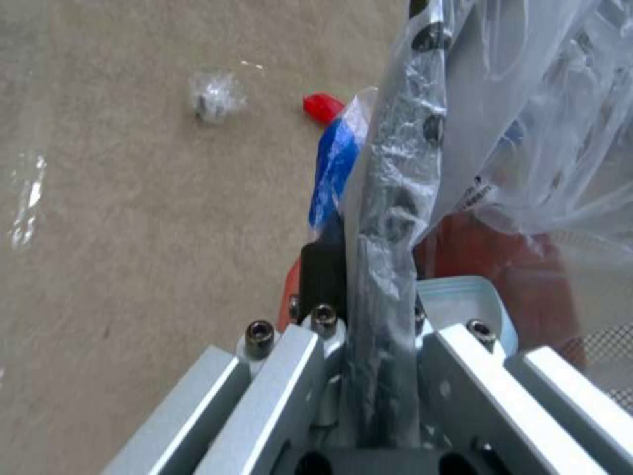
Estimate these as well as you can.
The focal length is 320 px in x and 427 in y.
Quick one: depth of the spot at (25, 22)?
Approx. 21.4 inches.
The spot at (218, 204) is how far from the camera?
Approx. 21.8 inches.
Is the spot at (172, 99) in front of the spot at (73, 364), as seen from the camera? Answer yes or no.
No.
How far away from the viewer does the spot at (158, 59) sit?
Approx. 24.7 inches.
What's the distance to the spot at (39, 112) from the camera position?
Approx. 19.3 inches.
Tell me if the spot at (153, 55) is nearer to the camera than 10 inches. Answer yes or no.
No.
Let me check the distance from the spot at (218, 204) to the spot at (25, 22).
Approx. 15.8 inches.
